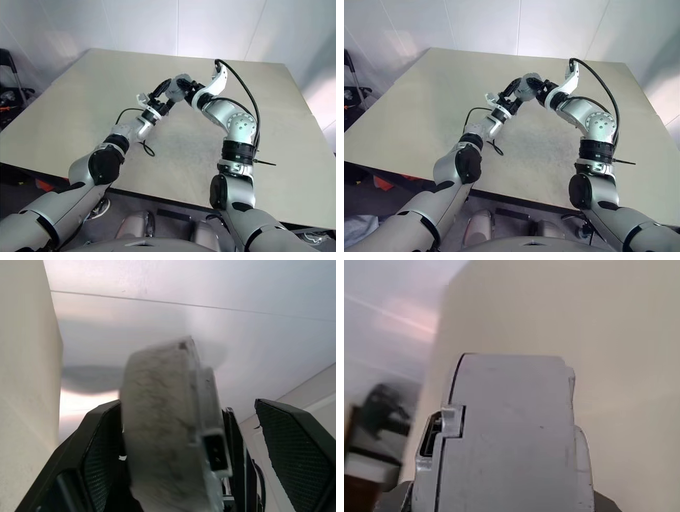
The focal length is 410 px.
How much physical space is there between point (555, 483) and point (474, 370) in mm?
33

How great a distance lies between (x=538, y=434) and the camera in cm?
7.8

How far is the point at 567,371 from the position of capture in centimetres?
9.3

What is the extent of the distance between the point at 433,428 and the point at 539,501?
0.026m

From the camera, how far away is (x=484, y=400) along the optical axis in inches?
3.32

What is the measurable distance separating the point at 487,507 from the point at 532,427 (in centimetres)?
1.9

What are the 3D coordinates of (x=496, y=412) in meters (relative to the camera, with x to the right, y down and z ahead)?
(-0.003, 0.005, 0.082)

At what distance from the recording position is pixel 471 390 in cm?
8.7

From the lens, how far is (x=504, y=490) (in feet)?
0.230

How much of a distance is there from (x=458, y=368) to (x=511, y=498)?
0.035 m

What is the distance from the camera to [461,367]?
92 millimetres

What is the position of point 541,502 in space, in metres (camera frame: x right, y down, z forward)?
(0.005, 0.020, 0.070)

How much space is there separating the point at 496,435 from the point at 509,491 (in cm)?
1.2

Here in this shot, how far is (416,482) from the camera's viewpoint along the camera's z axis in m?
0.074

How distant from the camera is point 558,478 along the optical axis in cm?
7.3

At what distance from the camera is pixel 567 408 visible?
83 millimetres

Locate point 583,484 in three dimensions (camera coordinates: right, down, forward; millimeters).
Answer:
(12, 18, 74)
